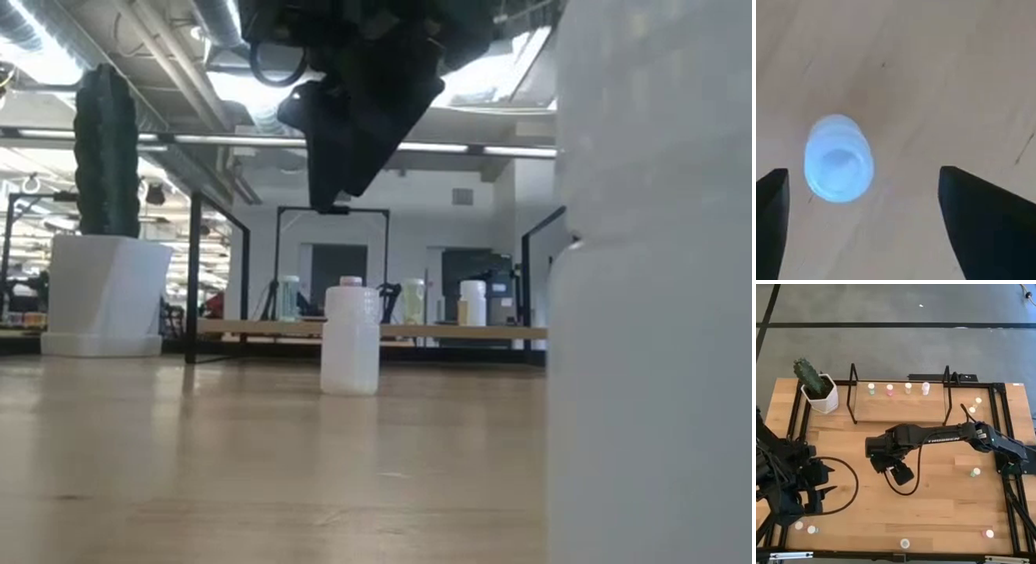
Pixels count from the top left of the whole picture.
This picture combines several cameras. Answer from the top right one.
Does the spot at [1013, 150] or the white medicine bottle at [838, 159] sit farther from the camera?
the spot at [1013, 150]
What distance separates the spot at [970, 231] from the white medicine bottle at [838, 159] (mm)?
78 mm
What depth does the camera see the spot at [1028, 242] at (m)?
0.072 m
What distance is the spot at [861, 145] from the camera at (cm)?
16.7 cm
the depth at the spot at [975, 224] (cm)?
9.1 cm
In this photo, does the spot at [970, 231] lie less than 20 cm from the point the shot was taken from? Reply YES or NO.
YES
